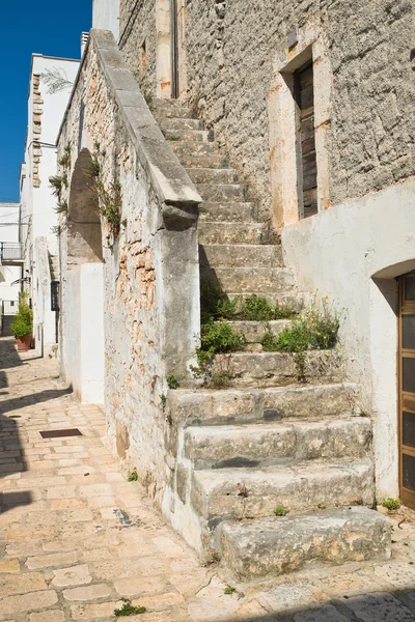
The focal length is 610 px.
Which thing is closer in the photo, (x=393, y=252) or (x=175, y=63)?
(x=393, y=252)

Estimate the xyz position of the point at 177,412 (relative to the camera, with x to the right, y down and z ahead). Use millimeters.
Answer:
(-188, 643, 3881)

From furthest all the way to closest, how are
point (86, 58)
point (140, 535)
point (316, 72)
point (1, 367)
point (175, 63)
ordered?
point (1, 367)
point (175, 63)
point (86, 58)
point (316, 72)
point (140, 535)

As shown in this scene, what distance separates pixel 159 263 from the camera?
4246 mm

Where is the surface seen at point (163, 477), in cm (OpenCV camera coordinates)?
(-30, 115, 421)

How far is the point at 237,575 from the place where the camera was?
3.04 m

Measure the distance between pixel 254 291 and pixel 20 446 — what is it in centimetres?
302

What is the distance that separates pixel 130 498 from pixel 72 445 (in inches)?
76.5

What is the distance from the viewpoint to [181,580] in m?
3.19

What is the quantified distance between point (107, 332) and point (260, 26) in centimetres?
348

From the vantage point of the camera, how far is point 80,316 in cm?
897

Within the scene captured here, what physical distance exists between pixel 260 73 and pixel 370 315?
3.14 m

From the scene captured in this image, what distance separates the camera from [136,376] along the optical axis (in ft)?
16.6

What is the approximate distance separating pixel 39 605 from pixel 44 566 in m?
0.49

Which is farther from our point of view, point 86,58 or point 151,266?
point 86,58

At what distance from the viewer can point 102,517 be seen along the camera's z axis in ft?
14.0

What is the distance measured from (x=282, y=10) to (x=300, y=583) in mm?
4788

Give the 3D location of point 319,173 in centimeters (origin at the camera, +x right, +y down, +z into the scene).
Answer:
(91, -112, 496)

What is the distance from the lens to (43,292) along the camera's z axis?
16609 millimetres

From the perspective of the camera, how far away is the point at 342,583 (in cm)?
301

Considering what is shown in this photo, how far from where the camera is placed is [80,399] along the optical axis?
8.87m

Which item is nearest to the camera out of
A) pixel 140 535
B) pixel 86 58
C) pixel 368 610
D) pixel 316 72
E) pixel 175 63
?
pixel 368 610

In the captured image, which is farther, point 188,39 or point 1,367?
point 1,367
